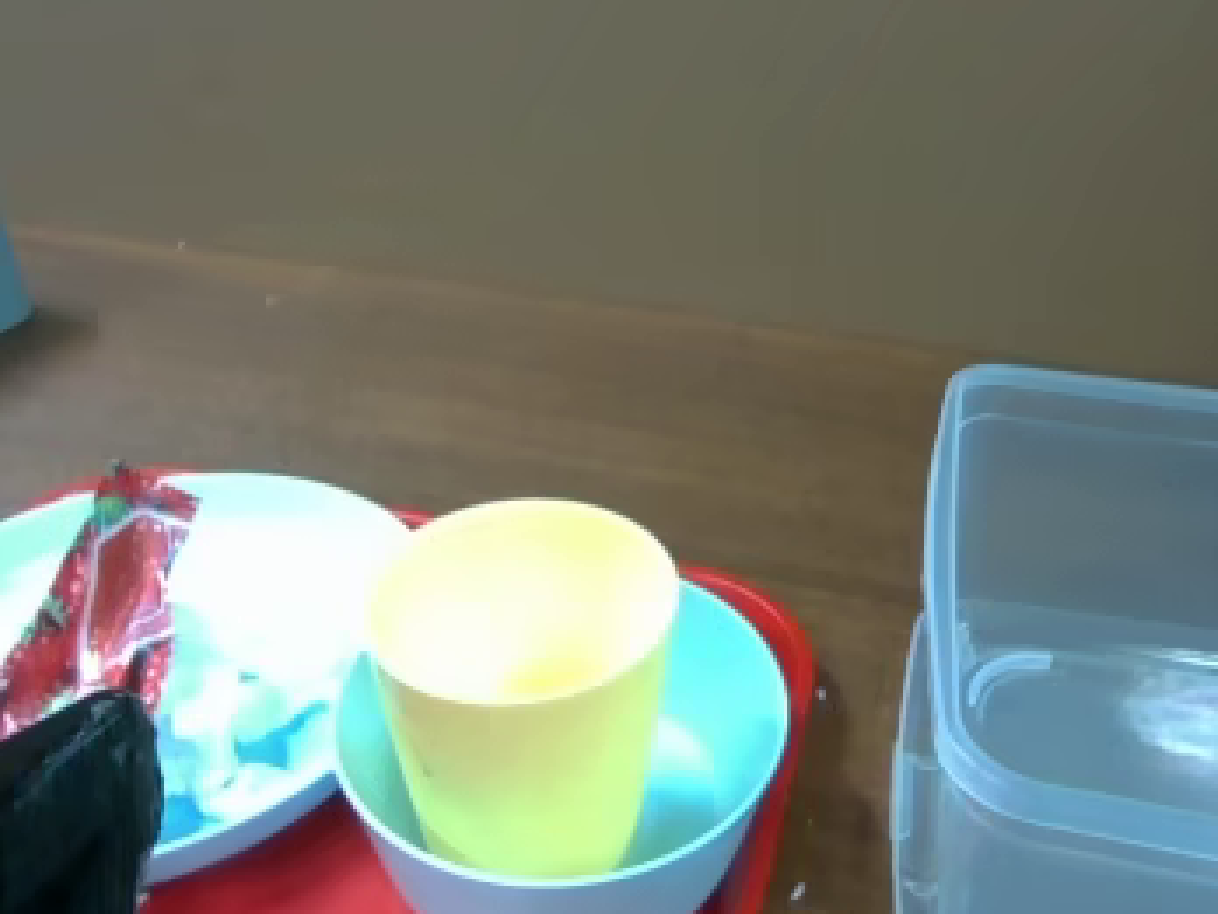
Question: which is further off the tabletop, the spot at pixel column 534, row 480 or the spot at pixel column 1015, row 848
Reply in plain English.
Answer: It's the spot at pixel column 1015, row 848.

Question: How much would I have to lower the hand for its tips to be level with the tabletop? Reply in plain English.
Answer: The tips are 19.8 cm up.

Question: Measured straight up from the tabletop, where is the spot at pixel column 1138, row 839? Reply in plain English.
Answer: Its height is 10.3 cm.

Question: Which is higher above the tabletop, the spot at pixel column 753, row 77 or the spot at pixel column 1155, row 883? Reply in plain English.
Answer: It's the spot at pixel column 753, row 77.

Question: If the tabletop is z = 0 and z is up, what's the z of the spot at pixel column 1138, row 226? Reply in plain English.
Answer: It's 8.2 cm up.

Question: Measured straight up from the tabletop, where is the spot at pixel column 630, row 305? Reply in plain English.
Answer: Its height is 0.0 cm.

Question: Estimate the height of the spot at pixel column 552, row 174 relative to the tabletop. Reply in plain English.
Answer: Its height is 7.4 cm.

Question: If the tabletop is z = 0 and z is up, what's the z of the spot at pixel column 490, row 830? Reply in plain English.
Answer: It's 4.8 cm up.

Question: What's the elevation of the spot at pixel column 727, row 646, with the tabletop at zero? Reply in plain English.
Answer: Its height is 4.4 cm.

